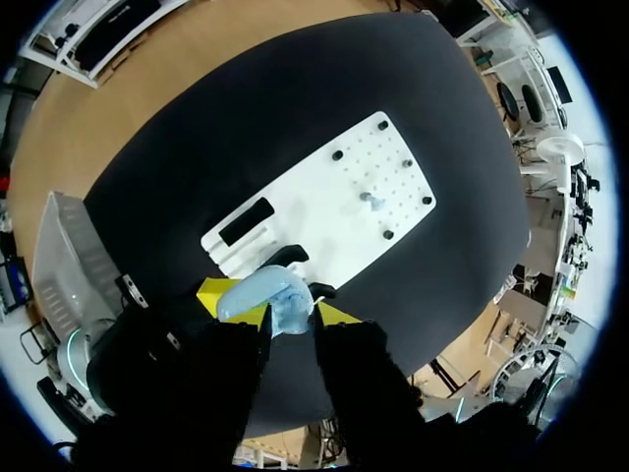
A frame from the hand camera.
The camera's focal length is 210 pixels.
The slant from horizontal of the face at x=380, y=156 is 0 degrees.
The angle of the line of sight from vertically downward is 13 degrees.
